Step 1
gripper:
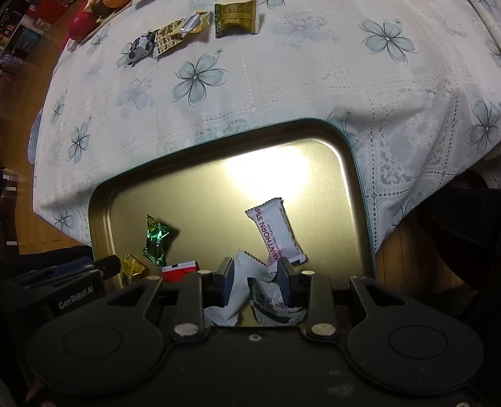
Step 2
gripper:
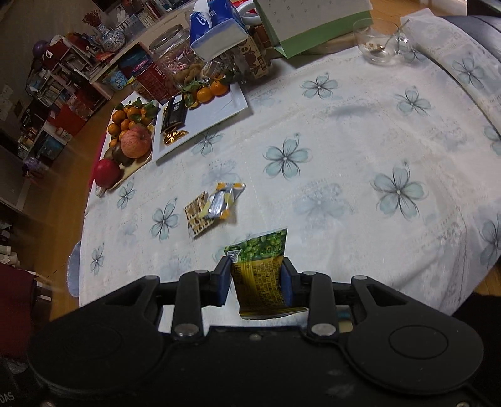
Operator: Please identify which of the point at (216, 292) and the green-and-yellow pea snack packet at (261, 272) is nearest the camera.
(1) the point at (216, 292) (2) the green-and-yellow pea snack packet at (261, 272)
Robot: 1
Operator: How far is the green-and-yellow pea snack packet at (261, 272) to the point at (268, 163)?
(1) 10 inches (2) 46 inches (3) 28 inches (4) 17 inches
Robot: 1
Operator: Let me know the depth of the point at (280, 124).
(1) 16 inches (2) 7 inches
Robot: 1
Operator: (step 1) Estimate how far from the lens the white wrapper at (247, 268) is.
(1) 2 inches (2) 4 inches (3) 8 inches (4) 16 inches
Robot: 3
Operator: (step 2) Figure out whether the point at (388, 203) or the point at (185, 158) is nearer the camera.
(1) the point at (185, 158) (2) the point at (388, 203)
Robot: 2
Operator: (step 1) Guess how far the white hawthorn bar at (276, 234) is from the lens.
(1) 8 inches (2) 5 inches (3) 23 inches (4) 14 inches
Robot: 1
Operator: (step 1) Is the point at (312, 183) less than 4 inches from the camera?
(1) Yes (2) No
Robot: 2
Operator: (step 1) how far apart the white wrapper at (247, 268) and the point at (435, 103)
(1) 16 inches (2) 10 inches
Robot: 2
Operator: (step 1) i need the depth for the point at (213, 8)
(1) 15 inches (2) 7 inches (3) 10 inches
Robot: 3
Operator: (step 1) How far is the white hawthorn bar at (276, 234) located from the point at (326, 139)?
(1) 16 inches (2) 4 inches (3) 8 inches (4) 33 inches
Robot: 2
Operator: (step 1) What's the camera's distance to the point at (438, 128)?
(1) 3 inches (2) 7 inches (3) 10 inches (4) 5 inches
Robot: 2
